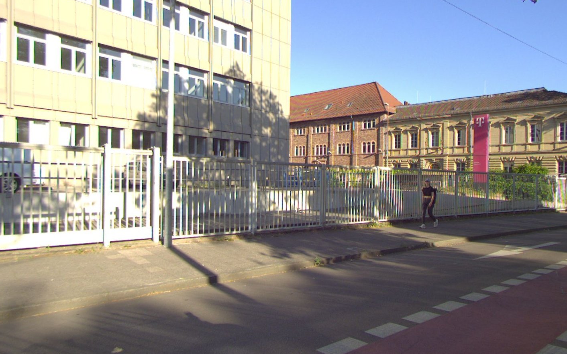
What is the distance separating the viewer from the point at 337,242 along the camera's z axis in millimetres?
9785

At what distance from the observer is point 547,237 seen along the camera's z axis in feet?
39.4

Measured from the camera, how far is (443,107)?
5462 cm

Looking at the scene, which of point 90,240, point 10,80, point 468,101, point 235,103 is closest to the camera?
point 90,240

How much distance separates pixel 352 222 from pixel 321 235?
2.30 metres

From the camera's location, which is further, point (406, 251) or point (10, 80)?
point (10, 80)

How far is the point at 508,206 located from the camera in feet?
63.0

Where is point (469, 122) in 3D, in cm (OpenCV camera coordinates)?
(2334, -657, 5035)

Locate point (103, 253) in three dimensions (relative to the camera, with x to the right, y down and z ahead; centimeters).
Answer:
(-344, 140, 757)

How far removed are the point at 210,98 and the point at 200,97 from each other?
2.86ft

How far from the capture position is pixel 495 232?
12.8m

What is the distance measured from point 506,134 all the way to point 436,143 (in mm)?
8371

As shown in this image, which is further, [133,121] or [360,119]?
[360,119]

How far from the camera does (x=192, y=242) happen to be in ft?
29.5

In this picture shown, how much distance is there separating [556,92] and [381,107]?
836 inches

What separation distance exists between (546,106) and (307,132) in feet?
113

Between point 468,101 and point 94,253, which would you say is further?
point 468,101

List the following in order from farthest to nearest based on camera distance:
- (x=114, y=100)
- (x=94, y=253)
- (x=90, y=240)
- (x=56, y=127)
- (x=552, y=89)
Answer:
(x=552, y=89) > (x=114, y=100) > (x=56, y=127) > (x=90, y=240) > (x=94, y=253)

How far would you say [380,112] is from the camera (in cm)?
5917

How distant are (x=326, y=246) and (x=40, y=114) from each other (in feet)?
72.2

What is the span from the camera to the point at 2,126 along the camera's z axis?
22.7 meters

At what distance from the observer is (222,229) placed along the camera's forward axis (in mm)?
10417

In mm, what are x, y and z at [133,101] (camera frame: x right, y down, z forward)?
(-10630, -5128, 28233)
